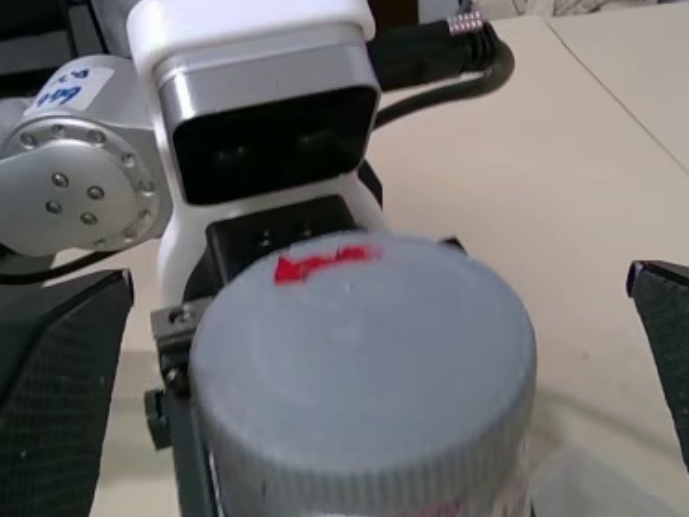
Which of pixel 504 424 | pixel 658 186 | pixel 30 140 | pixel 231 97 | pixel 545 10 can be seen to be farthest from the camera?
pixel 545 10

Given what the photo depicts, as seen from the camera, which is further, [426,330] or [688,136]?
[688,136]

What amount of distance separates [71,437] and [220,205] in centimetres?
9.2

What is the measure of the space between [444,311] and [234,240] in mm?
82

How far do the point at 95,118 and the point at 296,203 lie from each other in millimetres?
90

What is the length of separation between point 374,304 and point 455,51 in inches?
3.30

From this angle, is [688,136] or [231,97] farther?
[688,136]

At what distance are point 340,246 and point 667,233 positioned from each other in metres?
0.351

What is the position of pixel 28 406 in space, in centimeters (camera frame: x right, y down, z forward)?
(-3.0, 1.4, 6.9)

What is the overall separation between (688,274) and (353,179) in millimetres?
96

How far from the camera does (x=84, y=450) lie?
0.082m

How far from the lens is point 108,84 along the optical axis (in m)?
0.234

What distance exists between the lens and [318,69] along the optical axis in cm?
13.4

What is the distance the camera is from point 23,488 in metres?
0.068

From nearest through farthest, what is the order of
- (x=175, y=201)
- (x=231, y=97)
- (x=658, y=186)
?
1. (x=231, y=97)
2. (x=175, y=201)
3. (x=658, y=186)

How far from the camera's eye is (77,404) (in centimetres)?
8.1

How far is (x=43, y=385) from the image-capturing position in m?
0.072

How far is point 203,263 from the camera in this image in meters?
0.175

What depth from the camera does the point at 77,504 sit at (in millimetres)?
80

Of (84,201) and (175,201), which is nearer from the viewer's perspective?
(175,201)

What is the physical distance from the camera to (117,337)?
9.1 centimetres

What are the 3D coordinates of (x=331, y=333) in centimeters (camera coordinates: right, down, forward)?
(-0.2, 0.9, 9.3)

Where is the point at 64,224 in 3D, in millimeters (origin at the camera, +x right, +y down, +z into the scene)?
(-96, -12, 247)
